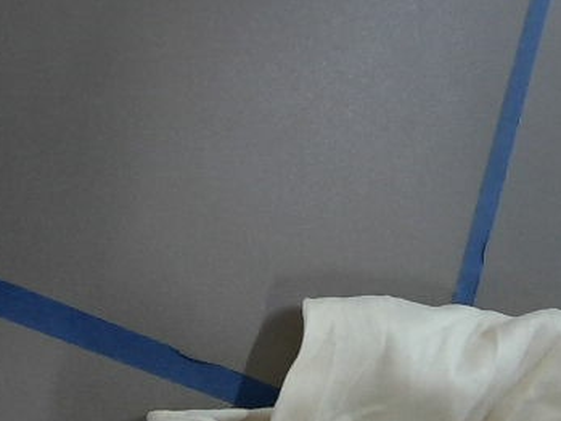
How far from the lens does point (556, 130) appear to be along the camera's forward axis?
0.31 metres

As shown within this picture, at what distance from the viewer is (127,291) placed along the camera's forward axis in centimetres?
22.9

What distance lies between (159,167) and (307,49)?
7.2cm

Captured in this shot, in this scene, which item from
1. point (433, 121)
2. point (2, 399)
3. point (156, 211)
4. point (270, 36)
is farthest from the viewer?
point (433, 121)

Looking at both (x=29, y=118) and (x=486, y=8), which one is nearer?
(x=29, y=118)

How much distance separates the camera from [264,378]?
0.24 meters

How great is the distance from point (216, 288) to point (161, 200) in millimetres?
33

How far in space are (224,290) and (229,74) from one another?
7.3cm

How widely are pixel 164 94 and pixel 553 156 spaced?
0.545 ft

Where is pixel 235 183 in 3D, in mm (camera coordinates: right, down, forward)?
(-15, -9, 249)

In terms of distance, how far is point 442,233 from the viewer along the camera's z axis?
0.923 ft

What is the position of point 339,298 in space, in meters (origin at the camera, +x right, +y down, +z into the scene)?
(0.020, 0.029, 0.247)

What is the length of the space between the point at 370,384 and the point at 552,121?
0.481 ft

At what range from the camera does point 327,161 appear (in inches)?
10.42

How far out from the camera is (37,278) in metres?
0.22

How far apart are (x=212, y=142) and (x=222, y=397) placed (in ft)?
0.27

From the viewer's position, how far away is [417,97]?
0.935 feet

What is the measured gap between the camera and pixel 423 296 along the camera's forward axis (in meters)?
0.27

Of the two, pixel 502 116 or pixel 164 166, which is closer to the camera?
pixel 164 166

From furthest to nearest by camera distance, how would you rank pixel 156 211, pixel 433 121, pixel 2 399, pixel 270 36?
pixel 433 121, pixel 270 36, pixel 156 211, pixel 2 399

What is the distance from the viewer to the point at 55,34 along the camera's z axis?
0.753 feet

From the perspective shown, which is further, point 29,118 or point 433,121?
point 433,121

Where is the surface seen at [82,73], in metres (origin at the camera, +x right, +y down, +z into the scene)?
(-0.061, -0.043, 0.232)
